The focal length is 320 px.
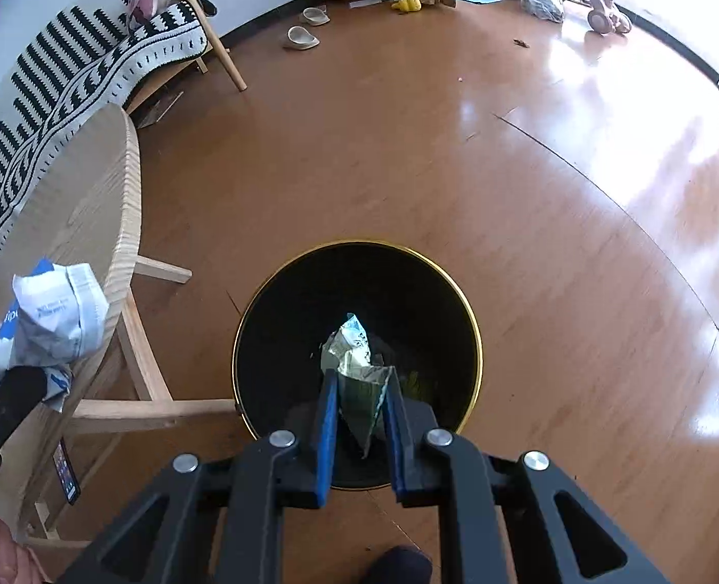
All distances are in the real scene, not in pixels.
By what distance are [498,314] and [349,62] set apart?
1011 millimetres

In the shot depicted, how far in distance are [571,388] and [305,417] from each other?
53.6cm

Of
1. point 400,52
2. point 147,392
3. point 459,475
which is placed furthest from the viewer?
point 400,52

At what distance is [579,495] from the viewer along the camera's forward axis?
4.7cm

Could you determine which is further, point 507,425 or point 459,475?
point 507,425

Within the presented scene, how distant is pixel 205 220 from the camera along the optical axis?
76.4 centimetres

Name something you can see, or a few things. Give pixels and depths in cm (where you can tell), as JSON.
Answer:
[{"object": "open bin", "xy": [266, 295], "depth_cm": 33.2}, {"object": "phone", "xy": [66, 472]}]

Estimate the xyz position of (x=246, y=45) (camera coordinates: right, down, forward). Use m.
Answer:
(-0.628, -1.385, 1.270)

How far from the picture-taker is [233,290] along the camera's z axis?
656 mm

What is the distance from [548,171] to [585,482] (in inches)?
26.01

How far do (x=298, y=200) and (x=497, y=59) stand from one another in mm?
880

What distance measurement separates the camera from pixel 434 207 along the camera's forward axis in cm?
62.3

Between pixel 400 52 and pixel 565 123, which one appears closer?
pixel 565 123

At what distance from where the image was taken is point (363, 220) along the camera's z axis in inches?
25.44

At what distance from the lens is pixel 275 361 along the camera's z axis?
0.38 meters

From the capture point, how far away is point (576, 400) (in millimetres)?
429

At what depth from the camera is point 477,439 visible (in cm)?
44.8

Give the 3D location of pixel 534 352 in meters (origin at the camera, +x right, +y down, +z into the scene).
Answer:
(0.303, 0.103, 0.478)
